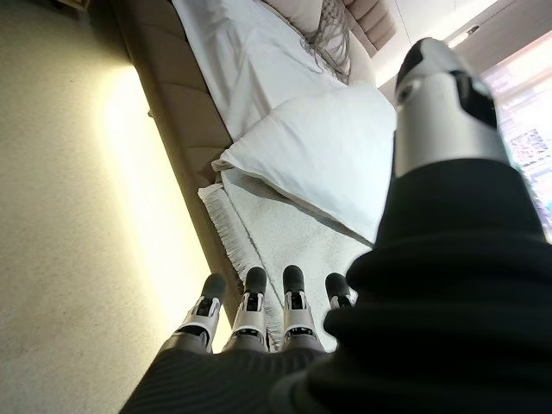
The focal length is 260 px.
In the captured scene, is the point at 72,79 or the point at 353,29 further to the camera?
the point at 353,29

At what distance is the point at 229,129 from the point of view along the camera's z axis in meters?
0.778

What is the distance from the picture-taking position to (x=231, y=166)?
609mm

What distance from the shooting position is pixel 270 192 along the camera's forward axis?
0.626 meters

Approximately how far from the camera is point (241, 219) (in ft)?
1.999

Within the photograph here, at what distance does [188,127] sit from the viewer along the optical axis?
70.0 centimetres

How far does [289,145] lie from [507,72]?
2964 millimetres

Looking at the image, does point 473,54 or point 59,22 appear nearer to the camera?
point 59,22

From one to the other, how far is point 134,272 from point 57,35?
2.332 ft

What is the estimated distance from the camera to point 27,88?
0.654m

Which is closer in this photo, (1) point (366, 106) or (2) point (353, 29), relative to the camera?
(1) point (366, 106)

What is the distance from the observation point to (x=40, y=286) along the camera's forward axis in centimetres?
53.3

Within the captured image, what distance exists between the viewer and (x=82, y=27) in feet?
2.672

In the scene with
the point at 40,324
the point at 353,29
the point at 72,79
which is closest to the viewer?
the point at 40,324

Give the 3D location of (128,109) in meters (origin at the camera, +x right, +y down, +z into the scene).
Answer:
(-0.440, -0.316, 0.820)

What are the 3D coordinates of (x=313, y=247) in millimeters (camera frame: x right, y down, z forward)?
(99, 85, 606)

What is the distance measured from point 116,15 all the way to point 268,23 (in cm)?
48.9

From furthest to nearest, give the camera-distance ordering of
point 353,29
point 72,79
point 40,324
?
point 353,29 > point 72,79 > point 40,324

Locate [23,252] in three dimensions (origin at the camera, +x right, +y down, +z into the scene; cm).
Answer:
(-49.7, 8.2, 53.4)

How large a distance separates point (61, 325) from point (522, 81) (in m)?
3.492

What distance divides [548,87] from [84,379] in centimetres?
351.2

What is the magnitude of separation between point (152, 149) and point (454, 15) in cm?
256.9

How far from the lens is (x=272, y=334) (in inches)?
22.20
